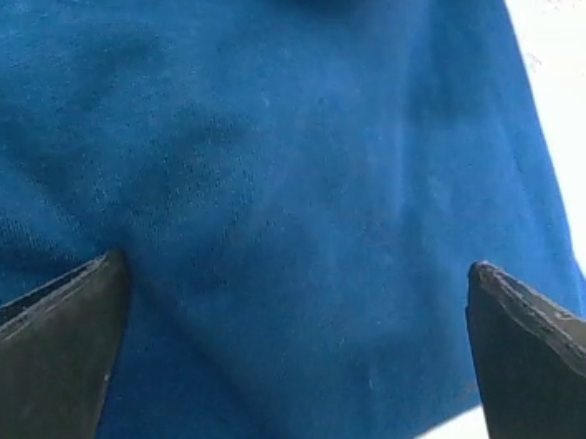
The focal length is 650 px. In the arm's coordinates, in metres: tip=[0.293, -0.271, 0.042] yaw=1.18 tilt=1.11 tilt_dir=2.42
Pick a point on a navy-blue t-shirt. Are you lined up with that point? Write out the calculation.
Navy-blue t-shirt: at (50, 70)
Going straight down, the gripper lands at: (266, 275)
Gap right in the image ≈ -0.052 m
Gap up in the image ≈ 0.045 m
Image right, in the arm's axes = (cos(yaw), sin(yaw)) = (cos(1.18), sin(1.18)) = (0.381, 0.925)
Image up, in the arm's axes = (-sin(yaw), cos(yaw)) = (-0.925, 0.381)
Move = gap right · image right + gap up · image up = -0.052 · (0.381, 0.925) + 0.045 · (-0.925, 0.381) = (-0.061, -0.031) m
Goal = tip + move = (0.293, -0.271) + (-0.061, -0.031) = (0.232, -0.302) m
Distance to move = √((-0.061)² + (-0.031)²) = 0.068 m
Lined up (within 0.02 m)? 0.068 ≥ 0.02, so no
